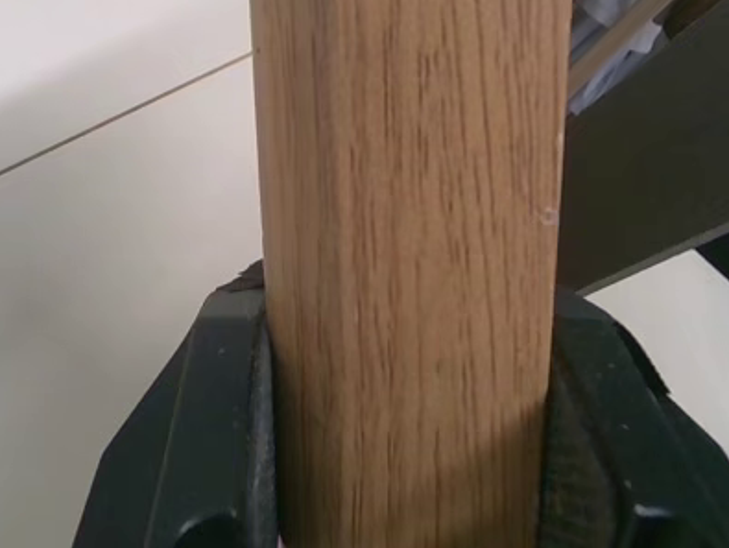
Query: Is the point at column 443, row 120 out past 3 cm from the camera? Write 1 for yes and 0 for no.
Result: 1
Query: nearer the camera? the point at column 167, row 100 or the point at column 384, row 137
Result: The point at column 384, row 137
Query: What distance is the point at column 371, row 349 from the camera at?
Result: Roughly 7 cm
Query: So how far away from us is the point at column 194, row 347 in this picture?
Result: Roughly 7 cm
